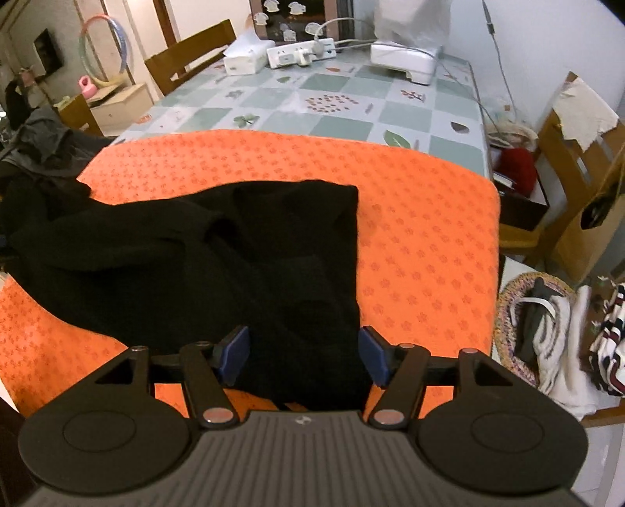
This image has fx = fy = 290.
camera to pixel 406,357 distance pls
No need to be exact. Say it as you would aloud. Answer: Nine centimetres.
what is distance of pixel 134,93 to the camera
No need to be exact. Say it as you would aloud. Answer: Two hundred nine centimetres.
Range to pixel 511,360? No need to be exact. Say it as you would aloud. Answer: Fifty-one centimetres.
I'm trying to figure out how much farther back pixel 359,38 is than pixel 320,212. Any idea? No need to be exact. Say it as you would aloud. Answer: Forty-three centimetres.
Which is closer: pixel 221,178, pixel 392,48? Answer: Pixel 221,178.
